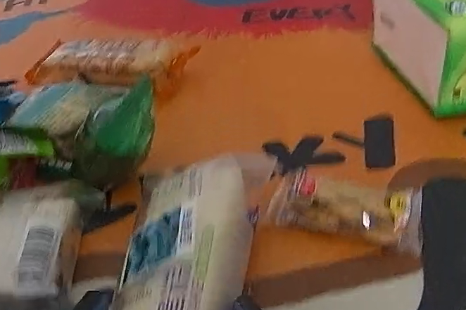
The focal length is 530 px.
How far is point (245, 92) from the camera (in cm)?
30.8
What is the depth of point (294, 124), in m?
0.28
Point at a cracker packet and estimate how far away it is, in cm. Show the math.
Position in the image: (310, 202)
Endpoints: (343, 234), (354, 183)
Size in the image = sqrt((354 - 343)^2 + (234 - 183)^2) = 52 px
Actual size: about 2.1 cm
Distance from the camera = focal length * actual size / size in the image = 530 * 2.1 / 52 = 21.4 cm
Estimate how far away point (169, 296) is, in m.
0.12
